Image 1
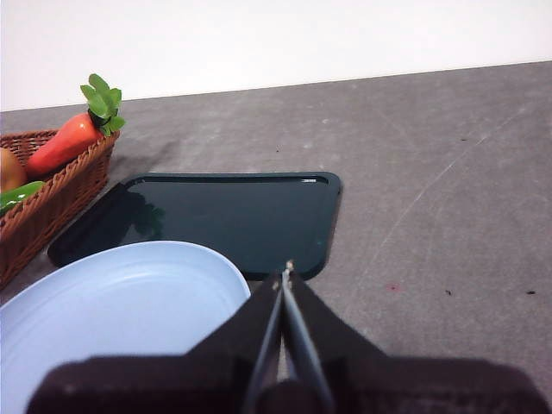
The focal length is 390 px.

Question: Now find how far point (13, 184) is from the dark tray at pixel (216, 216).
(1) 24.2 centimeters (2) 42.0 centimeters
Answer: 1

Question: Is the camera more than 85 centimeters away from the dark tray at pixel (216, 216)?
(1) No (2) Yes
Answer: 1

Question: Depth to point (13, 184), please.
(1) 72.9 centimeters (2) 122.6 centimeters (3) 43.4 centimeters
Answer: 3

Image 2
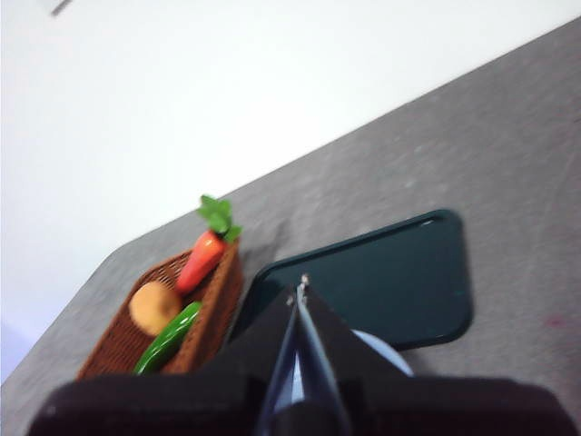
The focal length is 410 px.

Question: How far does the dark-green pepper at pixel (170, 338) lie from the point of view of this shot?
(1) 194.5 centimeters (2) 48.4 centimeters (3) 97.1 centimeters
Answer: 2

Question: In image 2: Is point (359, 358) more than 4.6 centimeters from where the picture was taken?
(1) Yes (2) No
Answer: 1

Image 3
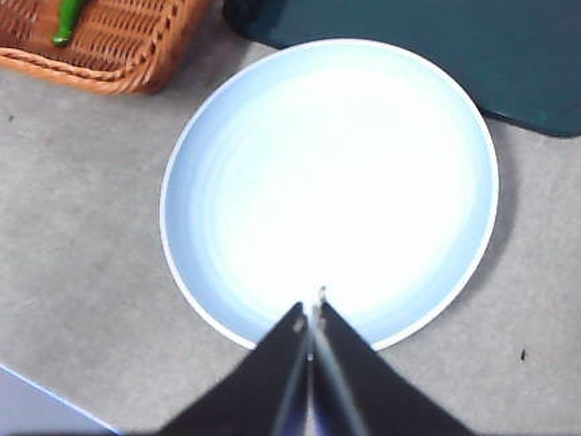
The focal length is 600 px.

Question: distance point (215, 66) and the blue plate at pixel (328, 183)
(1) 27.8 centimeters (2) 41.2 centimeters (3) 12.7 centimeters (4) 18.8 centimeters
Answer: 3

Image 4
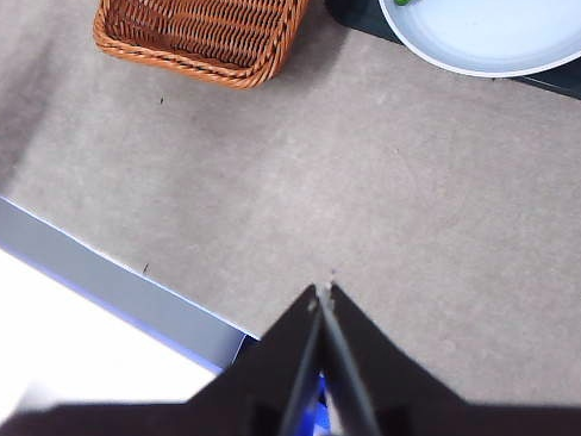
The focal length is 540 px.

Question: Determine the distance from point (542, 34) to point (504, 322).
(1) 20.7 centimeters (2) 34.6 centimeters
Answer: 1

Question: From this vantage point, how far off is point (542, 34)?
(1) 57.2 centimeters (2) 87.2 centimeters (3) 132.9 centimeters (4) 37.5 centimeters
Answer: 4

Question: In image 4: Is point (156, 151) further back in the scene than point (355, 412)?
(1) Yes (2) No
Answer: 1

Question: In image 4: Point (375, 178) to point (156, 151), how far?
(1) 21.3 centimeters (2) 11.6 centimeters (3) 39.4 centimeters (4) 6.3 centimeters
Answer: 1

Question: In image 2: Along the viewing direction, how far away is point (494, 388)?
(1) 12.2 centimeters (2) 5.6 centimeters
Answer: 2

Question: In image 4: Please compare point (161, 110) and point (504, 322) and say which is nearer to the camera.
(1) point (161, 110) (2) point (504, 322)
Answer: 2

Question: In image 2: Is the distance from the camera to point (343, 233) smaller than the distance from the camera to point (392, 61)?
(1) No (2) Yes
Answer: 2

